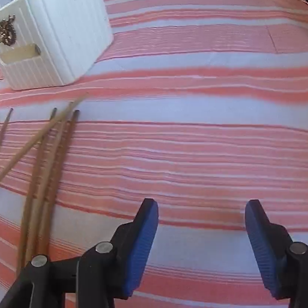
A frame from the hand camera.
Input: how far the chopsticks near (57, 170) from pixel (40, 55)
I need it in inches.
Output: 5.8 inches.
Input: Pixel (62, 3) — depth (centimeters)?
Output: 19.8 centimeters.
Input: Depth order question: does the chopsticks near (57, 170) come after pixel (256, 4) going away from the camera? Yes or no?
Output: No.
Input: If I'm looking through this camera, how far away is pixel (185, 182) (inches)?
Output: 5.9 inches.
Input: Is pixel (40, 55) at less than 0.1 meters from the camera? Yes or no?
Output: No.
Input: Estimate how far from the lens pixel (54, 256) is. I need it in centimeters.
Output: 13.9 centimeters.
